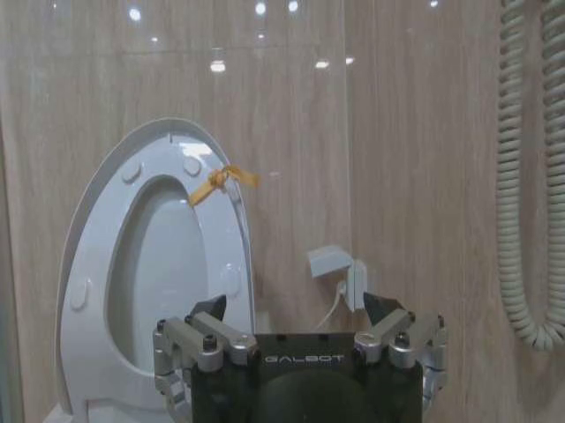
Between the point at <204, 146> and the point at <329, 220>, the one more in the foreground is the point at <204, 146>.
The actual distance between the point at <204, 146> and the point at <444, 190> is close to 46.1 centimeters.
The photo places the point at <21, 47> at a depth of 87.2 centimeters.
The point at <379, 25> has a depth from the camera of 65.3 centimeters.
